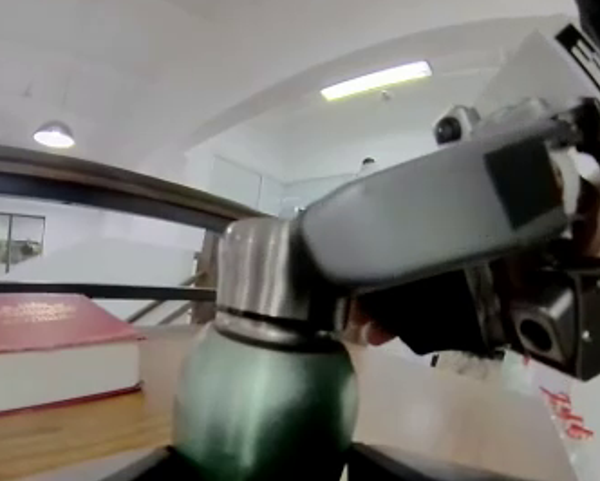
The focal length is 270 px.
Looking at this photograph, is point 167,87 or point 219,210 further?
point 167,87

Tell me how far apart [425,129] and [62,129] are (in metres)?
4.172

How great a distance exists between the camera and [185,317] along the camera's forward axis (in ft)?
6.852

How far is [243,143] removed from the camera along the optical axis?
3.774m

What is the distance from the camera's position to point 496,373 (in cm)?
255.7

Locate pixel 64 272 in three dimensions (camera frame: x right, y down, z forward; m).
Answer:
(-1.601, 0.122, 1.460)

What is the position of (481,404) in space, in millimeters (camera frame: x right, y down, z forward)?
(243, 190, 281)

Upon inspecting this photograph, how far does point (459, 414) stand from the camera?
0.244 meters

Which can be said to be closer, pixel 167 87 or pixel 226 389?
pixel 226 389

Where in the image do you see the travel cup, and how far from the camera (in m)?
(261,402), 0.075 m

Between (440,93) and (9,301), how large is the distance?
3894 mm

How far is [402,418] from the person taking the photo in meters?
0.223

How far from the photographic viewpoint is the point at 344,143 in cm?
380.9

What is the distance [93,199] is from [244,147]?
3607mm

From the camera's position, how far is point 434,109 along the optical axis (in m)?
3.104

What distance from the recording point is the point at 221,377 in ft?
0.260

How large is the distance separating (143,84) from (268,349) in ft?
14.770

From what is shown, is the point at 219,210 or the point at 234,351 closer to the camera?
the point at 234,351
